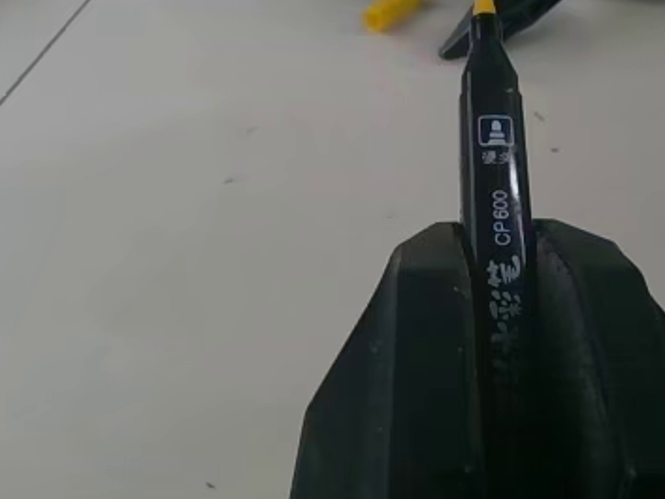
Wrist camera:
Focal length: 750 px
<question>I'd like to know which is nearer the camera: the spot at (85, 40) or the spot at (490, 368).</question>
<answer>the spot at (490, 368)</answer>
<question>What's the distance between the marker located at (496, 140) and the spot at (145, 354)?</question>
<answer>~15.9 centimetres</answer>
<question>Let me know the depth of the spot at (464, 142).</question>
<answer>~10.3 centimetres</answer>
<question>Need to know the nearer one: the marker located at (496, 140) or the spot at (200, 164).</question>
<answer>the marker located at (496, 140)</answer>
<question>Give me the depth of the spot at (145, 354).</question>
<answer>~23.1 centimetres</answer>
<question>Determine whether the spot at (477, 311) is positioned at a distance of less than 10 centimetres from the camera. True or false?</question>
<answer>true</answer>
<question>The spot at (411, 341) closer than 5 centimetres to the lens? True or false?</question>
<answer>false</answer>
